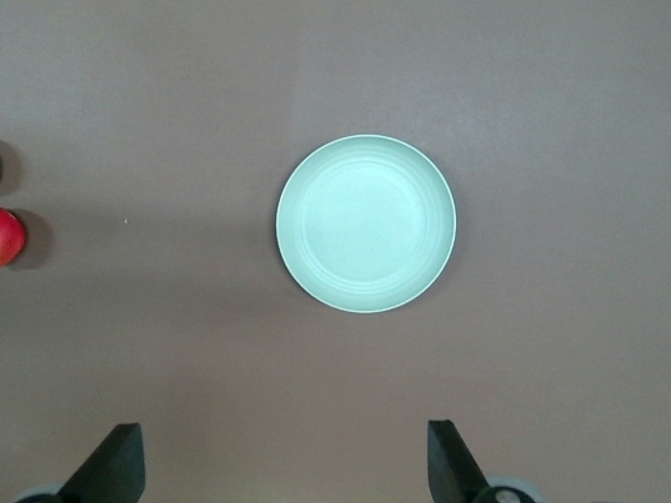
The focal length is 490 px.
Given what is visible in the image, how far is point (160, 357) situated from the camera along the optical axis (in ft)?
2.177

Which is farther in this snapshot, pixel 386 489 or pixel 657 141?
pixel 386 489

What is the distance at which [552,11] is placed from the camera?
57.9cm

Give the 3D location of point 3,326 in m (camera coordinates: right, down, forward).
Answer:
(-0.469, 0.106, 0.658)

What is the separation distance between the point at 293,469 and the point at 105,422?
0.280 m

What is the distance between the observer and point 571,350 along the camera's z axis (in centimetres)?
65.4

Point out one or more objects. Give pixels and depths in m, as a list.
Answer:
- green plate (366, 225): 0.622 m

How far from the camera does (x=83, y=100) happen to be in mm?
602

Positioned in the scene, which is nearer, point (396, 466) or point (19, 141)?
point (19, 141)

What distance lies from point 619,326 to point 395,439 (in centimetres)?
33.7

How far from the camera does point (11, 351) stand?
2.180 feet

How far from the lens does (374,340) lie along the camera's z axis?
25.79 inches

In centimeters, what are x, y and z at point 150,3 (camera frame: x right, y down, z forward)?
(-22.6, -30.4, 58.1)

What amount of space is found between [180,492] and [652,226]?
2.448ft

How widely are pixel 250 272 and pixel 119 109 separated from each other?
0.878ft

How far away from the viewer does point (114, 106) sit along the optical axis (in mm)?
603

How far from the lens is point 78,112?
0.605m
